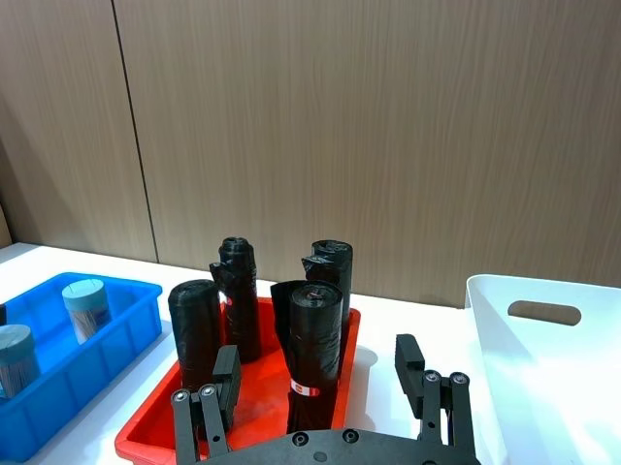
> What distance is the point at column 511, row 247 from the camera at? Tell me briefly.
About 21.6 in from the camera.
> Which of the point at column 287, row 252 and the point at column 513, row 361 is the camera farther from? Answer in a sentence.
I'd go with the point at column 287, row 252.
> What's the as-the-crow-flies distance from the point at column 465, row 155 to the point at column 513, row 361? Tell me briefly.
Estimated: 10.9 in.
